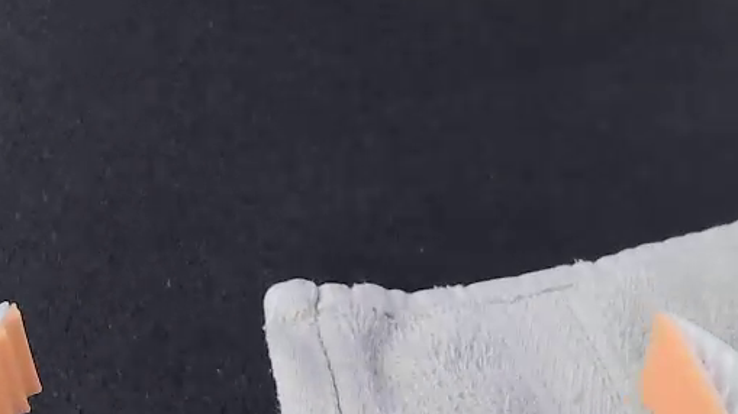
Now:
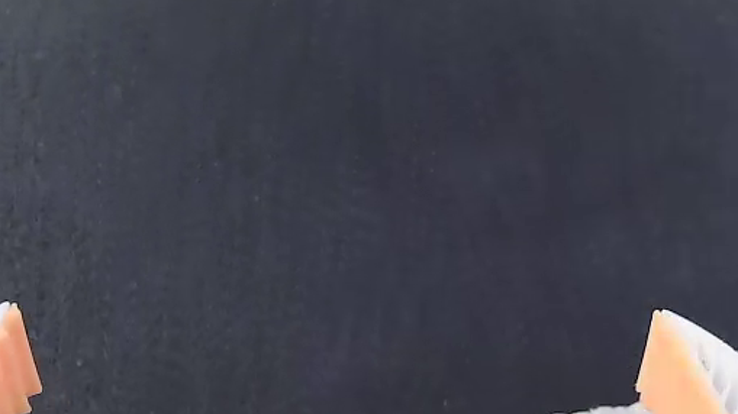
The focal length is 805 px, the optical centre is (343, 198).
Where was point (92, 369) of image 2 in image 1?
[32, 223]
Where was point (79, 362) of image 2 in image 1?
[18, 216]
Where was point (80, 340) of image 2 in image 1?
[20, 192]
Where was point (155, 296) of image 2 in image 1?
[102, 140]
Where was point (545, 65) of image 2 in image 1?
out of view
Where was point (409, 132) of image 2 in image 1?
out of view
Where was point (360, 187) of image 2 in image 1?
[324, 22]
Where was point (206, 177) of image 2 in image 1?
[159, 16]
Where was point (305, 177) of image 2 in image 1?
[265, 13]
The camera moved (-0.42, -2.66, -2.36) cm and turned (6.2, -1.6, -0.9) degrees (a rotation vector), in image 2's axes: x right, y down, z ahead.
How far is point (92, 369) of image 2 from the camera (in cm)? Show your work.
In image 1: (32, 223)
Lens distortion: too large to triangulate
Estimated depth ~ 24.9 cm
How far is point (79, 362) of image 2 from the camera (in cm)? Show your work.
In image 1: (18, 216)
Lens distortion: too large to triangulate
Estimated depth ~ 25.0 cm
